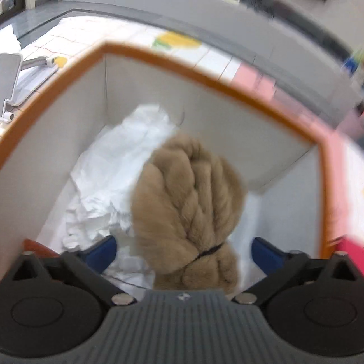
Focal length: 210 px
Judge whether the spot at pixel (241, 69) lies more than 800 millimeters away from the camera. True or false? false
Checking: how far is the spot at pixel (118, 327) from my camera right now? 45 millimeters
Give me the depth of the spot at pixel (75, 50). 294 millimeters
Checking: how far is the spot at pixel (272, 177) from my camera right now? 216 millimeters
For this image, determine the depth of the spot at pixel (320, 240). 128 millimeters
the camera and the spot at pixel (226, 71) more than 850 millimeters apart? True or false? false
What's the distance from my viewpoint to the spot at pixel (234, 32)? 1144 millimeters
